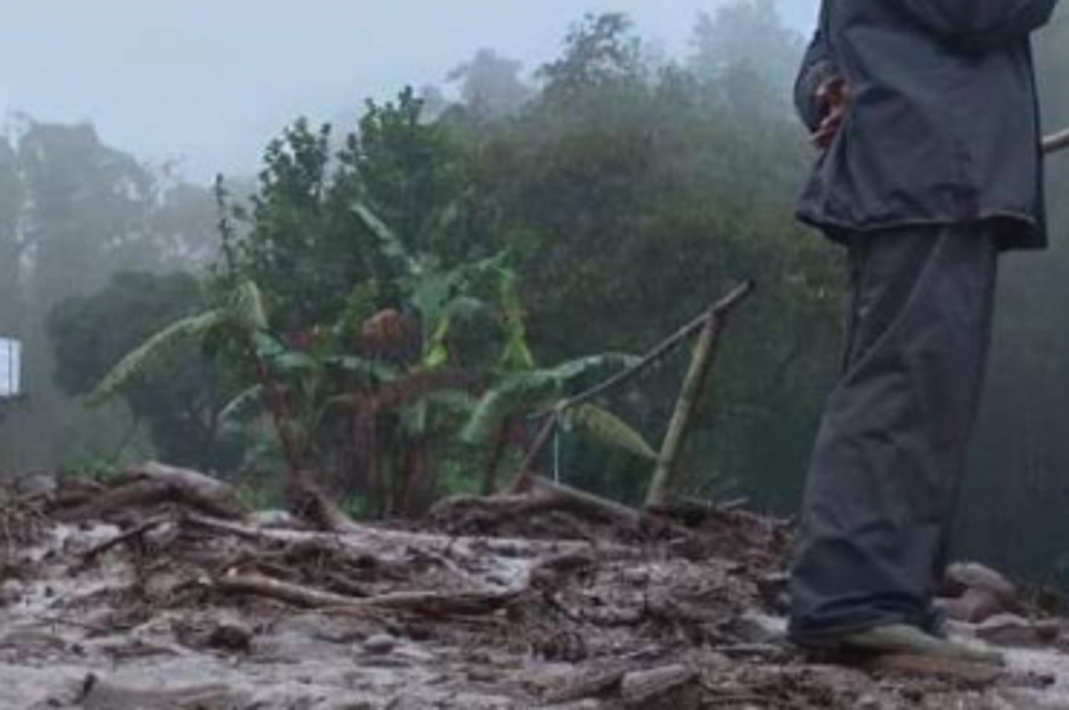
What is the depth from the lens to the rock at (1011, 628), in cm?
388.5
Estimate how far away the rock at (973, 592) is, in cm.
446.1
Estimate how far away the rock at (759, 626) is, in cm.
365.4
